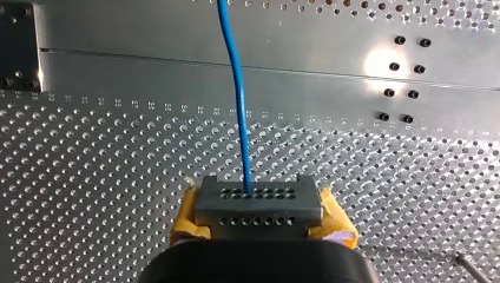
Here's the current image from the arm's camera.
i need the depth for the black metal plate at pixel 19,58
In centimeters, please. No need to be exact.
41
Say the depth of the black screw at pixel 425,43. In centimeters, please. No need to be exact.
41
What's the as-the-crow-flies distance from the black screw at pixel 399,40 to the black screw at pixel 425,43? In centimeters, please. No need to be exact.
3
